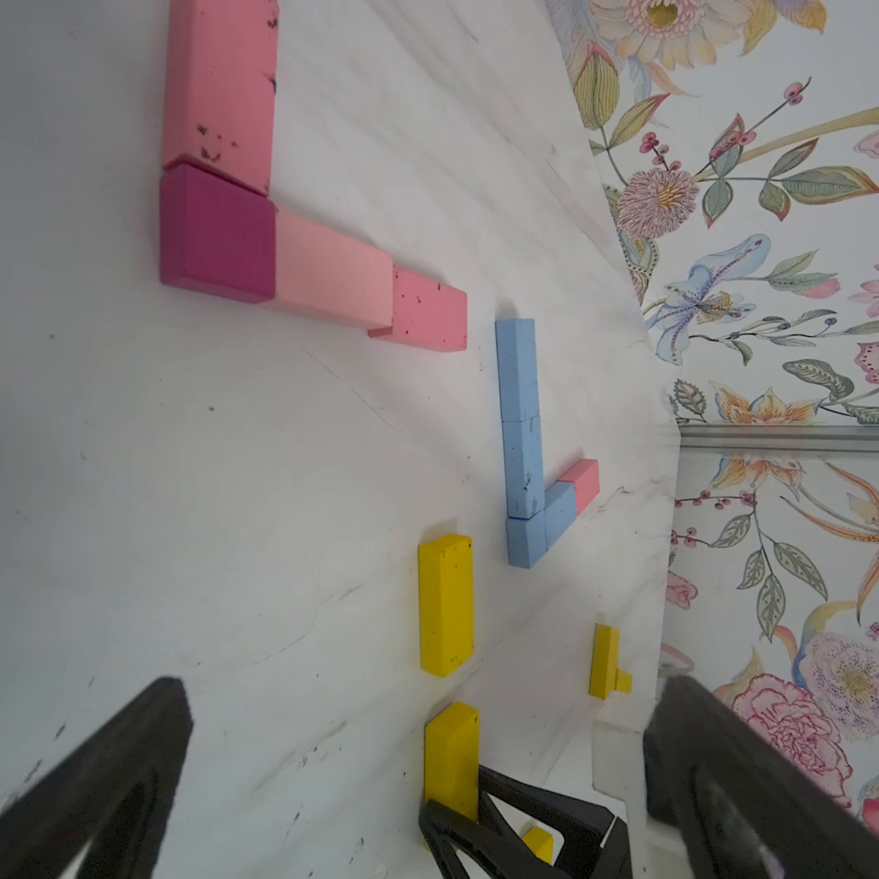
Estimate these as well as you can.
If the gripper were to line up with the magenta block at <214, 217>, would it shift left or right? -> left
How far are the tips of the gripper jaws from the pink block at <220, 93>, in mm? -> 162mm
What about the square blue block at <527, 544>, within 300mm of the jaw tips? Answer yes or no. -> yes
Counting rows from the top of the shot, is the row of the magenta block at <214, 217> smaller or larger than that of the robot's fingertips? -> smaller
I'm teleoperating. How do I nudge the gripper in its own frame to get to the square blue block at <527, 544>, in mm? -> 66mm to the right; 119mm down; 191mm forward
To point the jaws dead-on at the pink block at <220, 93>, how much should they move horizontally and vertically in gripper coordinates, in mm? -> 60mm to the left; 105mm up
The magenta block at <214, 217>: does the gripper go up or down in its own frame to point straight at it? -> up
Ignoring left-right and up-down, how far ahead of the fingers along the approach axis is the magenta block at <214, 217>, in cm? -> 9.2cm
